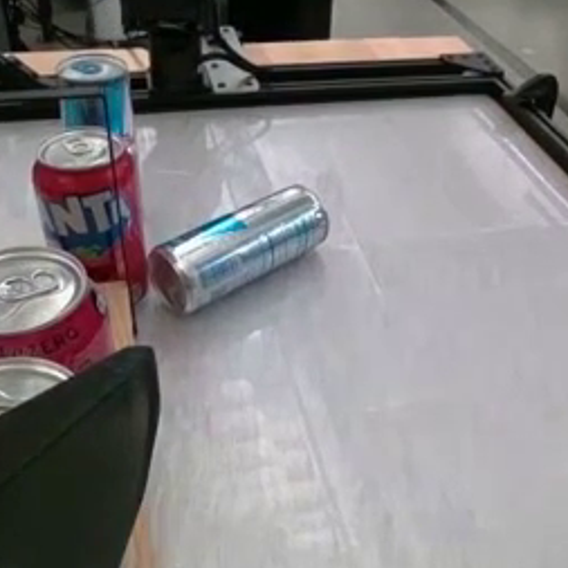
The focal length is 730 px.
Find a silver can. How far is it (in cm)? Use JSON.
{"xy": [241, 245], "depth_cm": 51.7}
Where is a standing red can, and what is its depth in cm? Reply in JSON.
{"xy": [93, 200], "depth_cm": 45.5}
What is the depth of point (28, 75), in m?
0.753
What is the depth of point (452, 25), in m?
3.735
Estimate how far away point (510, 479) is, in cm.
42.9
